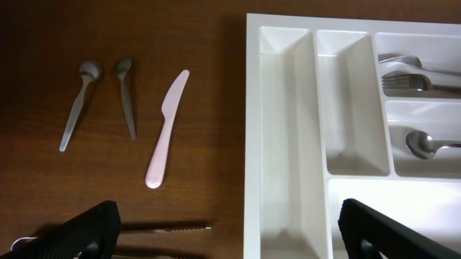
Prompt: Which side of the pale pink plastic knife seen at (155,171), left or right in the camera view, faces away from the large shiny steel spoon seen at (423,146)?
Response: left

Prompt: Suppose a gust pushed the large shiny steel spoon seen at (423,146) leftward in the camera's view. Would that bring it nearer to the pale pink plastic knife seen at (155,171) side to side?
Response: yes

